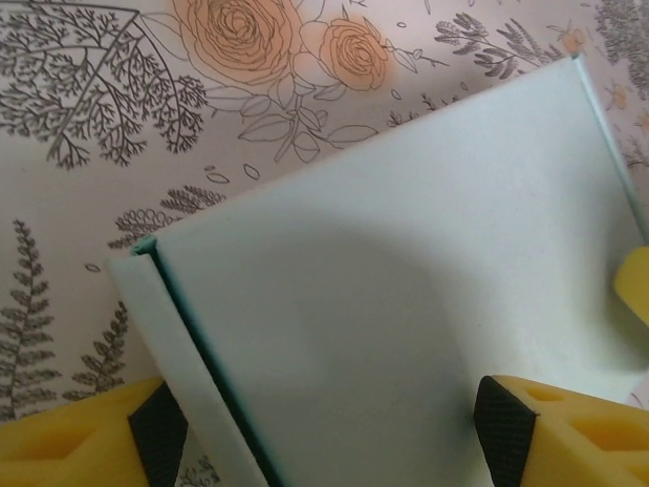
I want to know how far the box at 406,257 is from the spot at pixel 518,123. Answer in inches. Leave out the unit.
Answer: 2.2
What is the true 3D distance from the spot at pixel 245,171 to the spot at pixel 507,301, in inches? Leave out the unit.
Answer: 3.2
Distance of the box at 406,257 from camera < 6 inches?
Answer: yes
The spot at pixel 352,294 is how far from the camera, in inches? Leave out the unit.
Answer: 3.3
